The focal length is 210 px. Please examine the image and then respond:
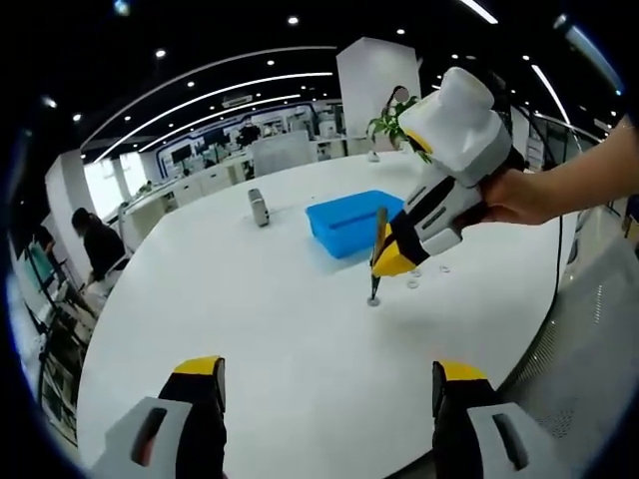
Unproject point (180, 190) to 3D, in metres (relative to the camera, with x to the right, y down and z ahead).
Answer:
(-1.849, -0.845, 1.996)

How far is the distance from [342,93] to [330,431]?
4066 millimetres

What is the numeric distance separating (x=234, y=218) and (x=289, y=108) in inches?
205.05

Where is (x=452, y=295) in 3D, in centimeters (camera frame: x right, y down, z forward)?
(15.9, 4.8, 24.1)

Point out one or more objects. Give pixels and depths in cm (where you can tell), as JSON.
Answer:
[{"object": "blue container", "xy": [349, 222]}, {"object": "small washer", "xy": [371, 300], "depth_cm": 25.9}]

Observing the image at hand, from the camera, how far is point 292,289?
29.4 centimetres

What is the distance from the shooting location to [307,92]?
4031 mm

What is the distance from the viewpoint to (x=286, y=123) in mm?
4406

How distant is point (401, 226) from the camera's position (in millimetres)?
193

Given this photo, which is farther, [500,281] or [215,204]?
[215,204]

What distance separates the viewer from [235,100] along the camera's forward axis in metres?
3.655

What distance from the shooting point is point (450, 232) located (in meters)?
0.143

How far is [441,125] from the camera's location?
104 mm

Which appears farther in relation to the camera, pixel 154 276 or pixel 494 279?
pixel 154 276

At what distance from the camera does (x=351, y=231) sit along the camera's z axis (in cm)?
31.7

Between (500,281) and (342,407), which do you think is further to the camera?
(500,281)

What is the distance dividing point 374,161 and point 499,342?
0.954m

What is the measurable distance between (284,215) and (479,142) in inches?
18.64
